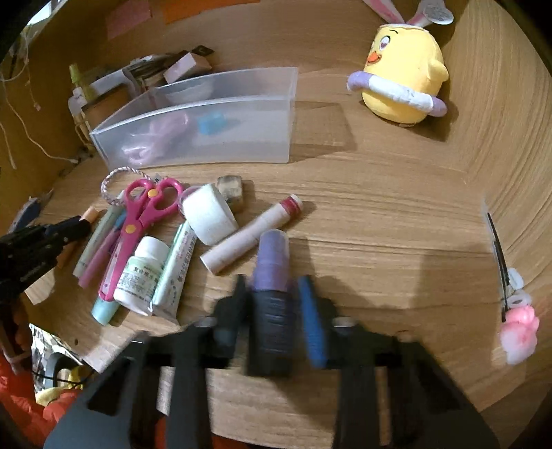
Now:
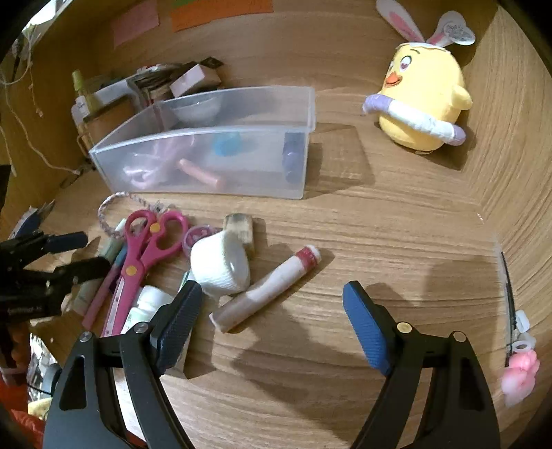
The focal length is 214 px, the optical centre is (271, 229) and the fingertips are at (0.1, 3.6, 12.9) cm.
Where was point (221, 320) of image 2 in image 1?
[211, 259]
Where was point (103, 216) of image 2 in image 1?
[105, 188]
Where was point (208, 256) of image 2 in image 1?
[200, 204]
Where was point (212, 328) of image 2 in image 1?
[205, 273]
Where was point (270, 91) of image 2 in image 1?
[258, 72]
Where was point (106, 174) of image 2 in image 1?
[105, 154]
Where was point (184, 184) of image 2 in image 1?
[179, 156]
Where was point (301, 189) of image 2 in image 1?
[287, 154]
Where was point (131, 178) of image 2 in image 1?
[129, 155]
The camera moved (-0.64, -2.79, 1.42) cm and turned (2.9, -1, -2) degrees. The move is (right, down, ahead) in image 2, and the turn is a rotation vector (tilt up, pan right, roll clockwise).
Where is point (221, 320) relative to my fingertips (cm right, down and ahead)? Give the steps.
In image 1: (211, 259)
Lens distortion: too large to triangulate
Estimated depth ≈ 11.7 cm
Right of the camera ≈ -3.0 cm
Down from the camera ≈ 5.4 cm
Offset = (right, down, depth) − fingertips = (-3.0, 5.4, 11.7) − (0.1, 3.6, 12.9) = (-3.1, 1.8, -1.2) cm
Between the fingers? maybe
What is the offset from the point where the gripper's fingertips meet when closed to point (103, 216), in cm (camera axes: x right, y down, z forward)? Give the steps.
In image 1: (105, 188)
Lens distortion: too large to triangulate
Estimated depth ≈ 21.1 cm
Right of the camera ≈ -21.6 cm
Down from the camera ≈ -1.7 cm
Offset = (right, down, depth) − fingertips = (-21.6, -1.7, 21.1) − (0.1, 3.6, 12.9) = (-21.7, -5.3, 8.2) cm
Between the fingers? no
